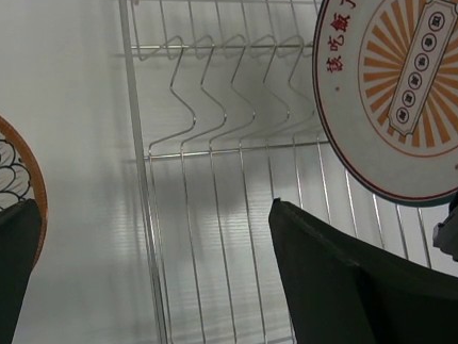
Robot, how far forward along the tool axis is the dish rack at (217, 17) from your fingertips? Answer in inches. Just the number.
12.8
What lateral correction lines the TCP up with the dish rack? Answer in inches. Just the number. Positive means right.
2.4
